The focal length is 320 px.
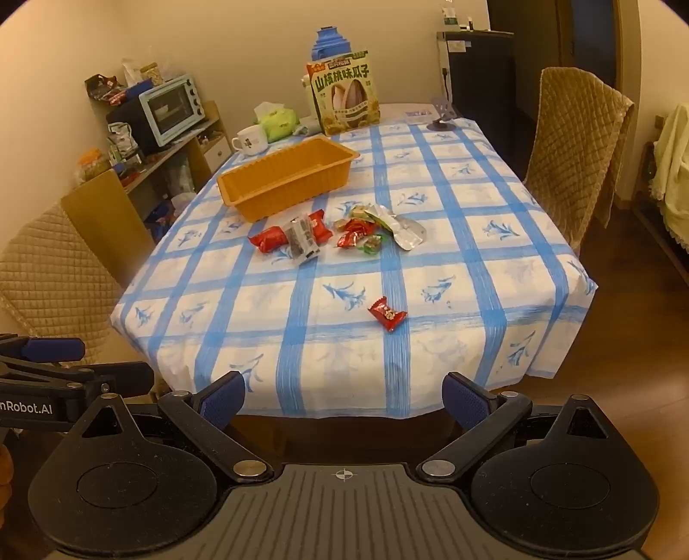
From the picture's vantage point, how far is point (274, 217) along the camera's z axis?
59.6cm

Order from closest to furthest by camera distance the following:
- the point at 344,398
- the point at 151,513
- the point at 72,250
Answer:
the point at 151,513 < the point at 344,398 < the point at 72,250

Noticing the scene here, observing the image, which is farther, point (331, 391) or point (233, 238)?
point (233, 238)

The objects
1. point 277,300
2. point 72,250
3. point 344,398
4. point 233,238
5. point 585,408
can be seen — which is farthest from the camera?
point 72,250

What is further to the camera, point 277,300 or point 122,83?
point 122,83

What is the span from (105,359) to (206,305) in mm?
802

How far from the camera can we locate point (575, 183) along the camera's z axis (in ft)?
2.59

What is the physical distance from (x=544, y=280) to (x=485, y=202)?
0.20 metres

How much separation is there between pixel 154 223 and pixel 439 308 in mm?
1379

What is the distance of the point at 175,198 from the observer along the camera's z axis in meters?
1.35

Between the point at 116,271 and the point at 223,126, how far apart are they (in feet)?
3.28

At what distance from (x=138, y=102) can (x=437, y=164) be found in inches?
51.85

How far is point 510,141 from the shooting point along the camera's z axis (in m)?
1.16

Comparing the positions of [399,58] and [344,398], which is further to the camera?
[399,58]

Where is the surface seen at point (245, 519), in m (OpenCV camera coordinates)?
(-0.016, 0.037, 0.042)

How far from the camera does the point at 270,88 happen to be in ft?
4.61

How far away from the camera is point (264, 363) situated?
36.6 centimetres

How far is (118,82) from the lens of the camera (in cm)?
107.4

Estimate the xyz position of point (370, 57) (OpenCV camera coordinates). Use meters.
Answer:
(0.131, -1.170, 1.242)

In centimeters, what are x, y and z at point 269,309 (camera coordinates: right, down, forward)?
(-10.0, 1.6, 42.6)

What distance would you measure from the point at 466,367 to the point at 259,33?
1721 mm

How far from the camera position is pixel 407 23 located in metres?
1.08

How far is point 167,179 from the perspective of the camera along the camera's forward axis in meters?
1.45
